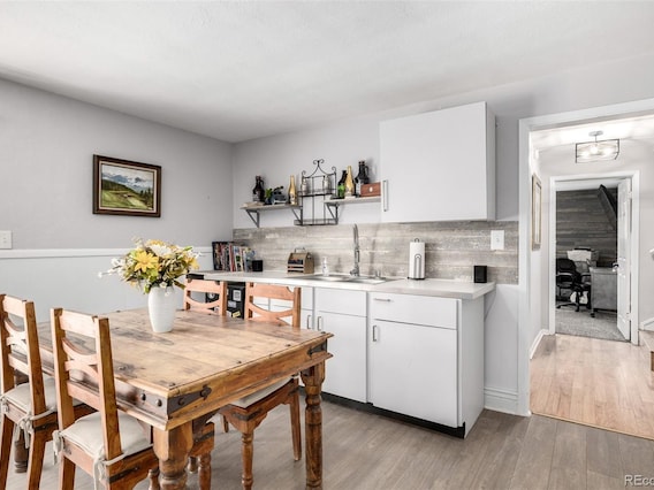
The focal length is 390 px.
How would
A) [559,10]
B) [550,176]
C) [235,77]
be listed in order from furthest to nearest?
[550,176]
[235,77]
[559,10]

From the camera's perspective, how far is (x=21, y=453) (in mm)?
2128

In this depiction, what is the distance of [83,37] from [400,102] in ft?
7.14

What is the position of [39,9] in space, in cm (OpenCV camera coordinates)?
(-138, -114, 189)

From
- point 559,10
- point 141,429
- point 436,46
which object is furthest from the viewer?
point 436,46

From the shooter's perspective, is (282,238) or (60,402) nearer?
(60,402)

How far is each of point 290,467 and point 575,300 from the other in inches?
275

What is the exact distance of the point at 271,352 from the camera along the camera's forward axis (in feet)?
5.29

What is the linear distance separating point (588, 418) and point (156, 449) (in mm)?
2782

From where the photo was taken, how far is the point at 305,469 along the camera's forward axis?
6.78ft

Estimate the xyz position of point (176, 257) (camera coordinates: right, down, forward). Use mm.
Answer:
(-733, 59, 1912)

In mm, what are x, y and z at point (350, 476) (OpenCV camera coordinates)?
(124, 1211, 2036)

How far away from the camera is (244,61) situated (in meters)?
2.44

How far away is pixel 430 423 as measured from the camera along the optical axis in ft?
8.16

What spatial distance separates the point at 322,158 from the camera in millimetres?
3735

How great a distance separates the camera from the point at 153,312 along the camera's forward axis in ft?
6.25

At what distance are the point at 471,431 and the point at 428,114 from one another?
7.10 ft

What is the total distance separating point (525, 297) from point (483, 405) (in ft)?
2.80

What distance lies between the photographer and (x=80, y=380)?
1542mm

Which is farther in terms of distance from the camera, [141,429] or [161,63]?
[161,63]

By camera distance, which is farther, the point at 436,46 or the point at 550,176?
the point at 550,176

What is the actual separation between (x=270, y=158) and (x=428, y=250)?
198 cm

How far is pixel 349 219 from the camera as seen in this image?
11.8 feet
